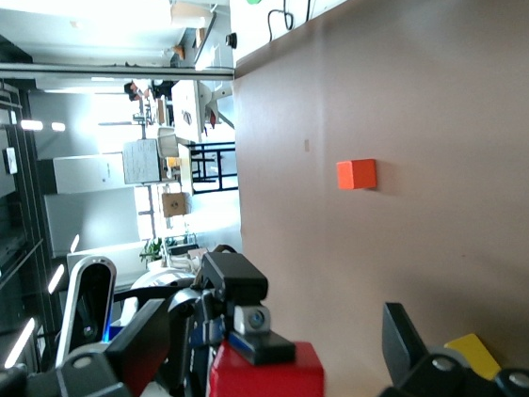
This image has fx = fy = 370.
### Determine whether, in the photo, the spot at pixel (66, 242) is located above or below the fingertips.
above

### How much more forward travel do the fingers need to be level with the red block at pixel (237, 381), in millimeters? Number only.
36

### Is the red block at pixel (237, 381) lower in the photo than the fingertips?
yes

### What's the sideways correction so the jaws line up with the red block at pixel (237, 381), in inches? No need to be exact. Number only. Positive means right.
-1

